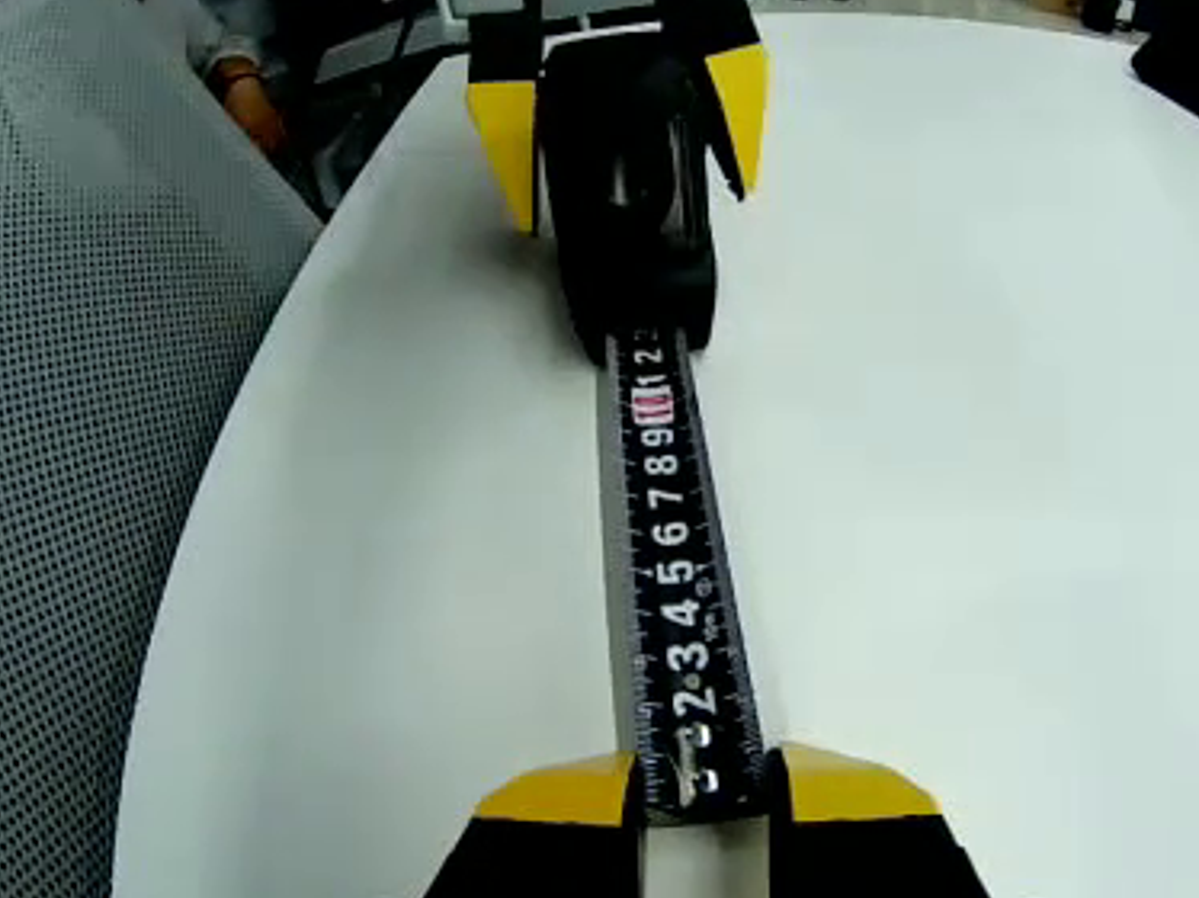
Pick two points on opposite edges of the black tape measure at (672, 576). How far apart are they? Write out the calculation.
Real size ≈ 2.3 cm
Endpoints: (622, 585), (726, 567)
Apparent size = √((726 - 622)² + (585 - 567)²) = 106 px
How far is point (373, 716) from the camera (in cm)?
13.4
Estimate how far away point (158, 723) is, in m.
0.128
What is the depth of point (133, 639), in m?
0.159
